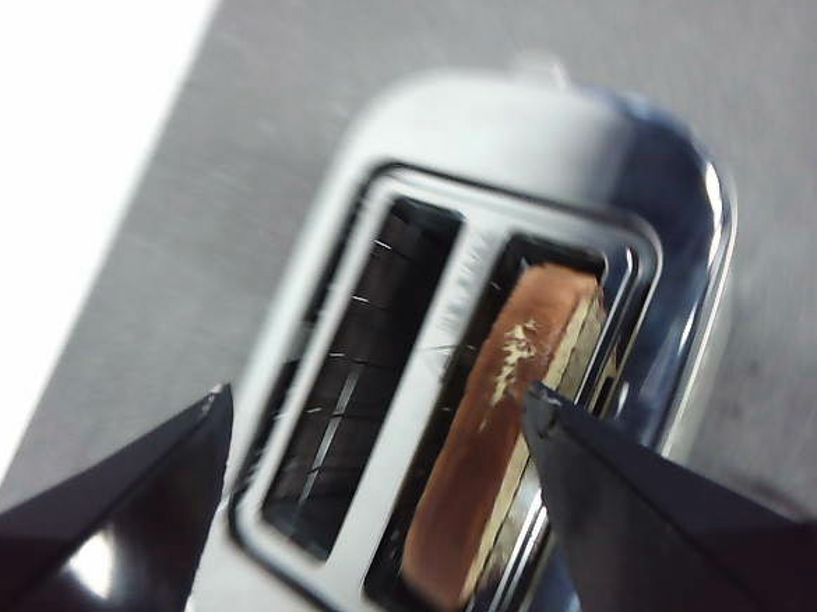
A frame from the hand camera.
Q1. relative position of the toaster near (510, 125) wrt fingertips in gripper coords
A) right by 5.0 centimetres / down by 4.1 centimetres / forward by 13.2 centimetres
B) right by 5.0 centimetres / up by 4.1 centimetres / forward by 13.2 centimetres
C) left by 5.0 centimetres / up by 4.1 centimetres / forward by 13.2 centimetres
D) left by 5.0 centimetres / down by 4.1 centimetres / forward by 13.2 centimetres
A1. B)

Q2. relative position of the bread near (503, 418) wrt fingertips in gripper coords
A) left by 3.3 centimetres / up by 2.3 centimetres / forward by 3.0 centimetres
B) right by 3.3 centimetres / down by 2.3 centimetres / forward by 3.0 centimetres
C) right by 3.3 centimetres / up by 2.3 centimetres / forward by 3.0 centimetres
D) left by 3.3 centimetres / down by 2.3 centimetres / forward by 3.0 centimetres
A2. B)

